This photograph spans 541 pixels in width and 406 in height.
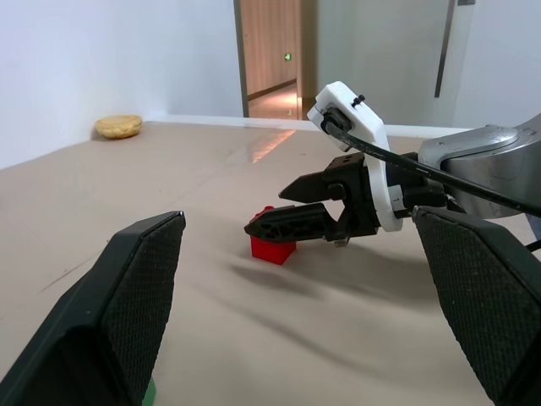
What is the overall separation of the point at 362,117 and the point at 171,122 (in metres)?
0.719

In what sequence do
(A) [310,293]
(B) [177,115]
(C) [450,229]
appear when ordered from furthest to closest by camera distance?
(B) [177,115] → (A) [310,293] → (C) [450,229]

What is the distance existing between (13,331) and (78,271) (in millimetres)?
70

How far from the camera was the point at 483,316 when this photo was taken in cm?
7.0

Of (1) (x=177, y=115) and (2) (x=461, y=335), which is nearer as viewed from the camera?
(2) (x=461, y=335)

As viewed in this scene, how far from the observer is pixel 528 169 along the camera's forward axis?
0.193m

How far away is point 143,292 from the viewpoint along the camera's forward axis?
71 mm

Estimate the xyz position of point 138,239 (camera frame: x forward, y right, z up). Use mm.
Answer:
(74, -30, -8)

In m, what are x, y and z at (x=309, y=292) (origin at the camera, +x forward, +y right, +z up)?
(0.256, 0.030, -0.068)

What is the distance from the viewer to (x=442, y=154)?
20.9 centimetres

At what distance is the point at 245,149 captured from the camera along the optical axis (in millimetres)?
609

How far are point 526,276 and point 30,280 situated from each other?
1.172 ft

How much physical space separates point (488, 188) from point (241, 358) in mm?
179

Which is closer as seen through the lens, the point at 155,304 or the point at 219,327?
the point at 155,304

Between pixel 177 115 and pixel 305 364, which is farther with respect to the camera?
pixel 177 115

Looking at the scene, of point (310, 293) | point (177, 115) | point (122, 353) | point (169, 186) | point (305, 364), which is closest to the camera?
point (122, 353)

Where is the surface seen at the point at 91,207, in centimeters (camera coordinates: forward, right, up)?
(42.1, -22.8, -0.6)

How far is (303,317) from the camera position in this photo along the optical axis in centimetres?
23.4

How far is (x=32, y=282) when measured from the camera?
0.292 m

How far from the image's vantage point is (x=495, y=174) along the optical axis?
198 millimetres

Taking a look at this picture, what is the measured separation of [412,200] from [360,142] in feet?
0.185

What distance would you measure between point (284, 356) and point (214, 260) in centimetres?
11.8

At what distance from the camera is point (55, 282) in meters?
0.289
